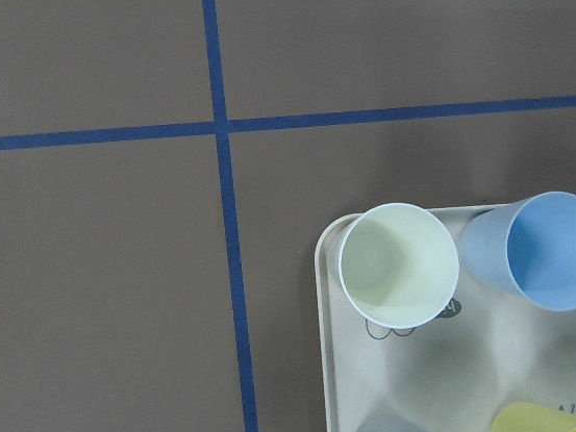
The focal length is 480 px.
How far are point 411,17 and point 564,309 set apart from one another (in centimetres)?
25.3

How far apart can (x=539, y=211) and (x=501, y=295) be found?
0.267ft

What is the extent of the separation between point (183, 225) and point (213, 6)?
17.2 cm

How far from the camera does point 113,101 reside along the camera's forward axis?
0.363 m

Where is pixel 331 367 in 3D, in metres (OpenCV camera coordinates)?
(0.033, 0.116, 0.370)

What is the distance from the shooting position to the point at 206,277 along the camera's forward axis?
364 millimetres

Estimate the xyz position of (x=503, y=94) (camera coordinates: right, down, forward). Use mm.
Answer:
(181, -103, 405)

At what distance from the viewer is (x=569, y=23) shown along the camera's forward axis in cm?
41.7

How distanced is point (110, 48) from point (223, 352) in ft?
0.800

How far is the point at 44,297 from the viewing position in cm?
34.9

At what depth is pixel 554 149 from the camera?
0.408 metres

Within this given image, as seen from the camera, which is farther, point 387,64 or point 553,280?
point 387,64

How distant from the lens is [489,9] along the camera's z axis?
1.337ft

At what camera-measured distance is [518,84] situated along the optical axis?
0.407 metres

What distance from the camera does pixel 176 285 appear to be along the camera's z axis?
0.361 metres

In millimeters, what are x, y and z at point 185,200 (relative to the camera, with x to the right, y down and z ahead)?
(-77, -12, 366)

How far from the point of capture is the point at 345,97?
0.387 m

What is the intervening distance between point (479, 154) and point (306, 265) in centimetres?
17.1

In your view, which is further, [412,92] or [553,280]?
[412,92]

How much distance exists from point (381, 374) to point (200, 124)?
0.781ft

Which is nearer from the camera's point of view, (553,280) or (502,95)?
(553,280)
